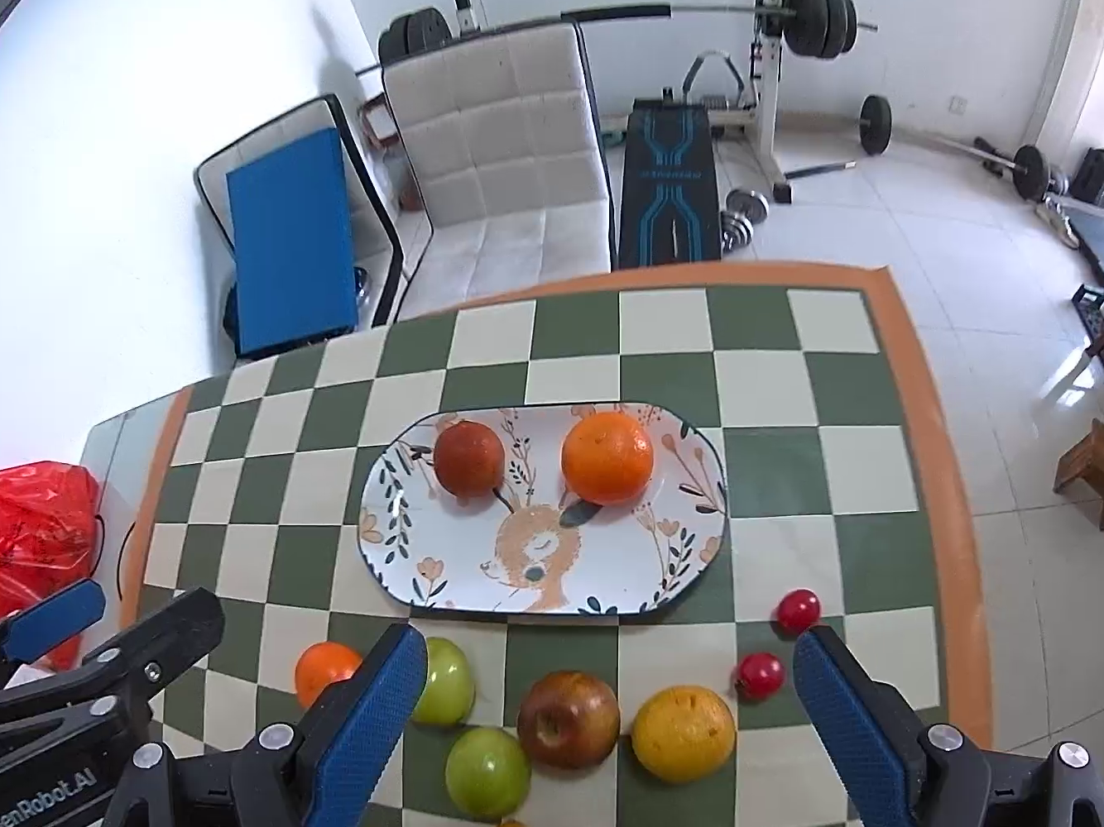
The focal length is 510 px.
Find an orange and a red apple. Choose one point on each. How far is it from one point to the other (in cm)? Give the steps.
Orange: at (607, 458), depth ≈ 33.4 cm
Red apple: at (568, 718), depth ≈ 27.6 cm
Offset across the image ≈ 15.5 cm
Depth offset = 33.4 − 27.6 = 5.8 cm
Distance = √(offset across the image² + depth offset²) = √(15.5² + 5.8²) = 16.5 cm
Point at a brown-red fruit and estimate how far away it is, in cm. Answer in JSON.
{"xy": [468, 458], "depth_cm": 34.6}
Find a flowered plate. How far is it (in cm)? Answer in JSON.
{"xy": [445, 581], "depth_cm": 35.9}
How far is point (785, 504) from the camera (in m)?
0.365
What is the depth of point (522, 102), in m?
0.762
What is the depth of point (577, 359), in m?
0.435
